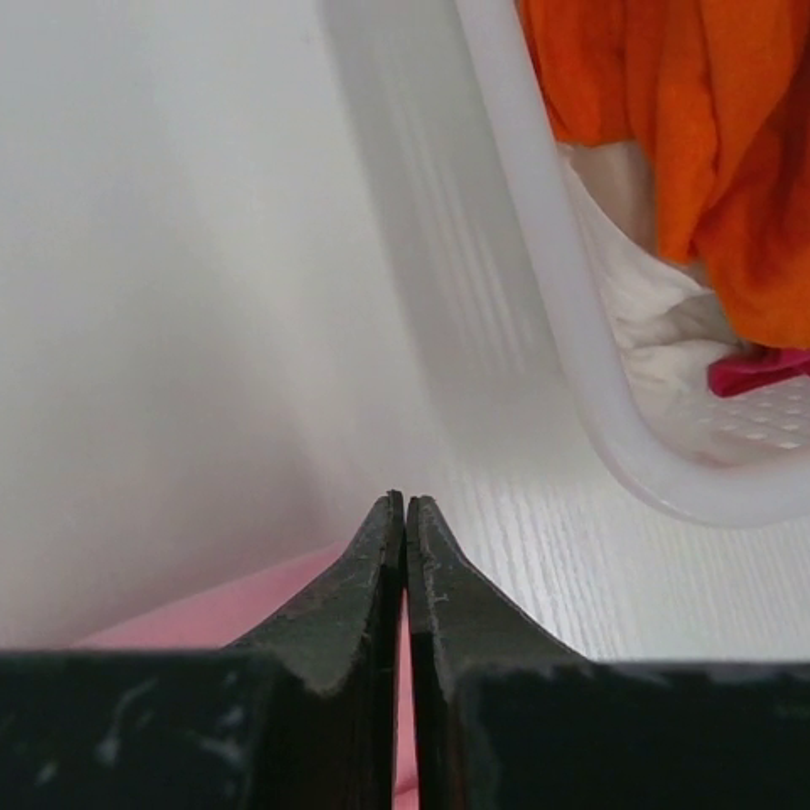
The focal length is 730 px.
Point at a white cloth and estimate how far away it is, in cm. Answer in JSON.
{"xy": [675, 336], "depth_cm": 24.1}
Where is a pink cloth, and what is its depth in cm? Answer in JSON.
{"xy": [203, 620], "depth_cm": 25.3}
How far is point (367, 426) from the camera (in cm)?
26.7
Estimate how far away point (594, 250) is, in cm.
21.1
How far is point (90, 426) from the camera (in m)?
0.258
